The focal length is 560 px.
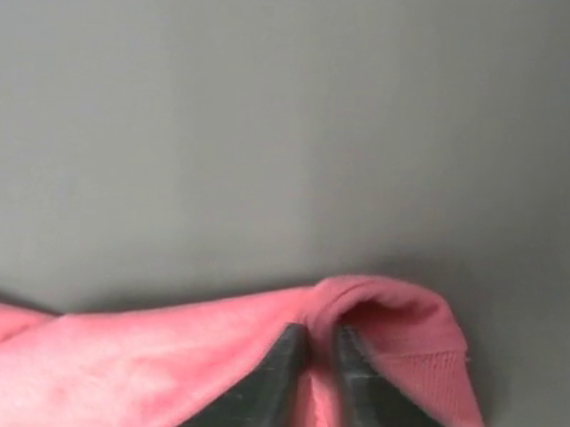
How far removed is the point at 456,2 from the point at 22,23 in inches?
7.18

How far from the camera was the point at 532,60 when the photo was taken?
13.5 centimetres

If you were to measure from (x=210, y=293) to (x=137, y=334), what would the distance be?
0.03 m

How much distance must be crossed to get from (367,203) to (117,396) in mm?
123

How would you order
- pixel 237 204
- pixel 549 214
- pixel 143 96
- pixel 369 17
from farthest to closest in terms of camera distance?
pixel 143 96 → pixel 237 204 → pixel 369 17 → pixel 549 214

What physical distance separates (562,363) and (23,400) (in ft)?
0.68

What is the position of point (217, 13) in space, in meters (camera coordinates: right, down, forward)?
(-0.021, -0.064, 0.188)

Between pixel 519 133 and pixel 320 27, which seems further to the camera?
pixel 320 27

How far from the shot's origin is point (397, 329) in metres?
0.15

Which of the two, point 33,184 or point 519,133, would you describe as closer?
point 519,133

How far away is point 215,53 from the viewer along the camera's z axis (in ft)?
0.62

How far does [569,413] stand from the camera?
0.431 ft

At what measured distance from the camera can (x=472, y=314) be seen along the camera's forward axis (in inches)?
5.69

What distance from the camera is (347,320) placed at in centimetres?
15.4

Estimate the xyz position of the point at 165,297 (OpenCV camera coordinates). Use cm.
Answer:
(-4.3, 3.1, 20.6)

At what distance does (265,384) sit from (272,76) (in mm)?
107

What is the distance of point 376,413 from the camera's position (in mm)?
85

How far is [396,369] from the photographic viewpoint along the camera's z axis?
0.479 feet

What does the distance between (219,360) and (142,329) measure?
0.03m

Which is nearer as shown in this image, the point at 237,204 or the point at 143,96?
the point at 237,204

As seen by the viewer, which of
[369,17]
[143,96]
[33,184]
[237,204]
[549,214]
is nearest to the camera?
[549,214]

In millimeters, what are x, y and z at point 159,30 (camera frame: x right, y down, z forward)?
(-43, -63, 202)

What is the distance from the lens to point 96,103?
0.22 m
